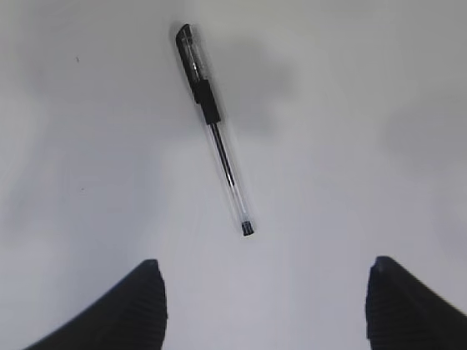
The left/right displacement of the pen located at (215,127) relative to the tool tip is 31 millimeters left.
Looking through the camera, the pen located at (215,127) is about 286 millimeters away.
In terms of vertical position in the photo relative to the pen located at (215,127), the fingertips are further down.
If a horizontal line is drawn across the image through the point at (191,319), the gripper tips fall above it.
